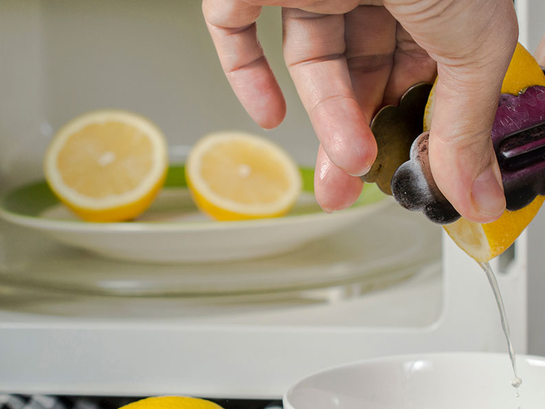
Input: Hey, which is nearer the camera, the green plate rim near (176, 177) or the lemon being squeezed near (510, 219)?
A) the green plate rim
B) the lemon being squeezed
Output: B
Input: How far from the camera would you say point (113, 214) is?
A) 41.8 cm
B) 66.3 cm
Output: B
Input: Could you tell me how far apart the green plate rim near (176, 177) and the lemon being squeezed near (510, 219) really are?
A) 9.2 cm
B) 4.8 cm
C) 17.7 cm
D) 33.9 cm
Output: D
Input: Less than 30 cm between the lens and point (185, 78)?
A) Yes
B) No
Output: B
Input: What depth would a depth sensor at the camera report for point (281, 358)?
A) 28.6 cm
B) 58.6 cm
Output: B
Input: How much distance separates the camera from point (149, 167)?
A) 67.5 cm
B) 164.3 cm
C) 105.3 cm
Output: A
